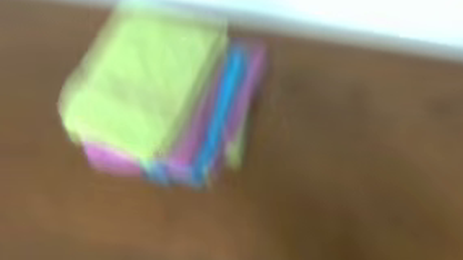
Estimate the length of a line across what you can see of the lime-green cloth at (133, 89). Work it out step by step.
Actual size: about 15.1 cm
Edge pixels: (106, 144), (173, 12)
Size in pixels = sqrt((173 - 106)^2 + (144 - 12)^2) = 148 px
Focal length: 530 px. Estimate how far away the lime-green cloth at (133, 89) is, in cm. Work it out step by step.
Distance = focal length * actual size / size in pixels = 530 * 15.1 / 148 = 54.1 cm
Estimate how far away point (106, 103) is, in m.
0.501
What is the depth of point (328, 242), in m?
0.569
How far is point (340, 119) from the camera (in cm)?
66.8
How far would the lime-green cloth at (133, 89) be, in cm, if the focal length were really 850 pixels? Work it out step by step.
Distance = focal length * actual size / size in pixels = 850 * 15.1 / 148 = 86.7 cm
